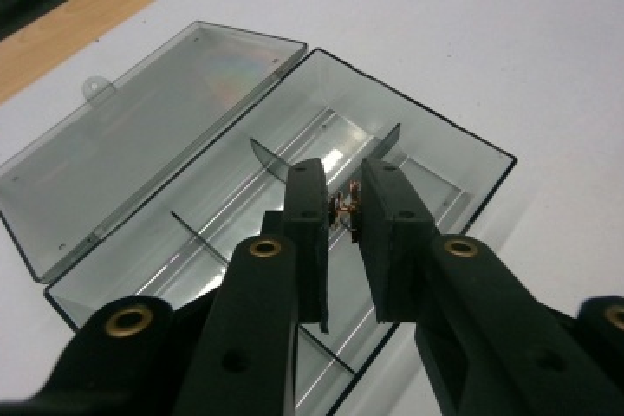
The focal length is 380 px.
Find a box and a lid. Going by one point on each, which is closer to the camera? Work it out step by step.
Box: at (444, 141), depth ~ 19.8 cm
Lid: at (137, 130), depth ~ 25.1 cm
Compare the depths: 19.8 < 25.1
Closer to the camera: box
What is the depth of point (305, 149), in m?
0.237
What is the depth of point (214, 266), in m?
0.206
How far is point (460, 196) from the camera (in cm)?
21.7
